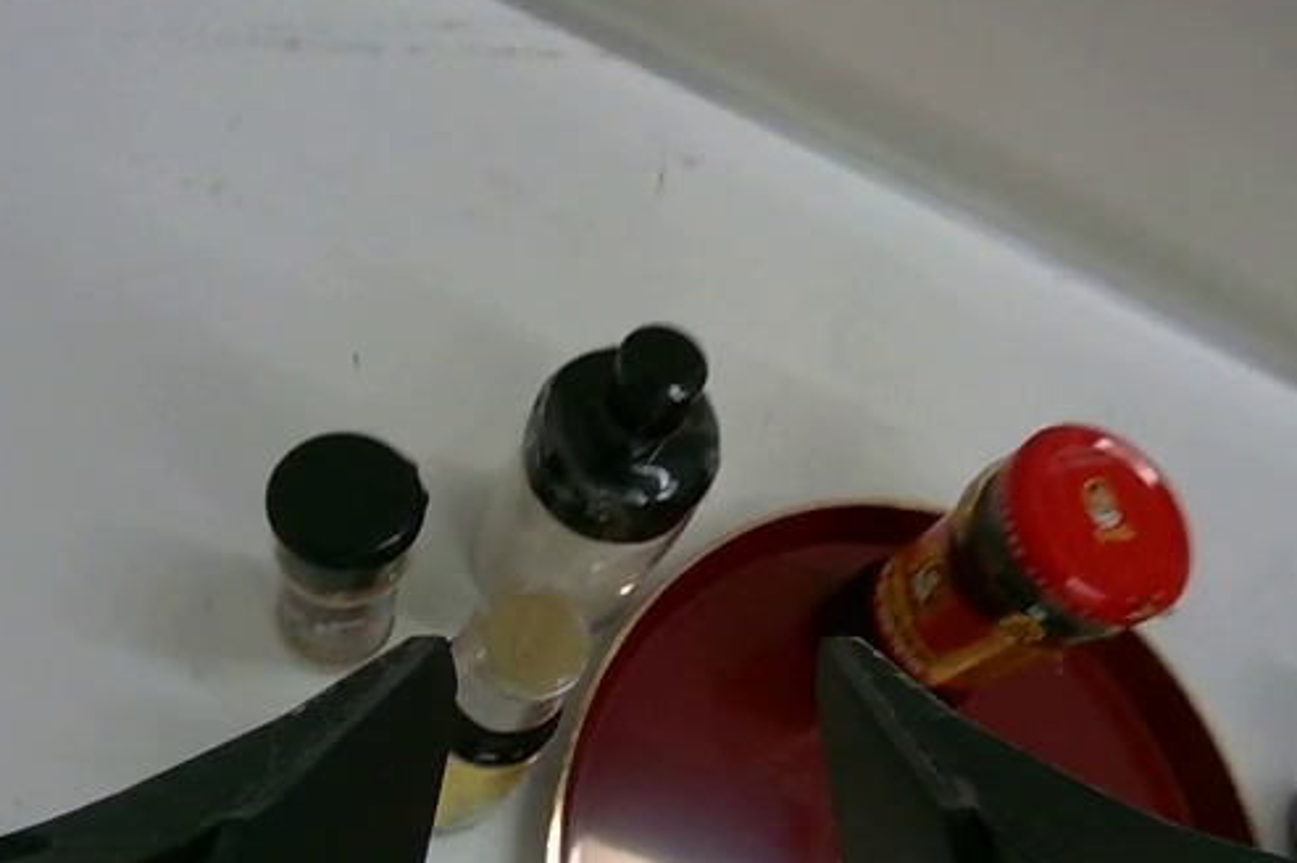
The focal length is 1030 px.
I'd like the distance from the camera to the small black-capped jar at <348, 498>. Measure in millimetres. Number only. 272
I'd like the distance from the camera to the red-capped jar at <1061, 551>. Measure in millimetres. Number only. 298
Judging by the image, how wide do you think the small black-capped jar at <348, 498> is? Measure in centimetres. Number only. 3.4
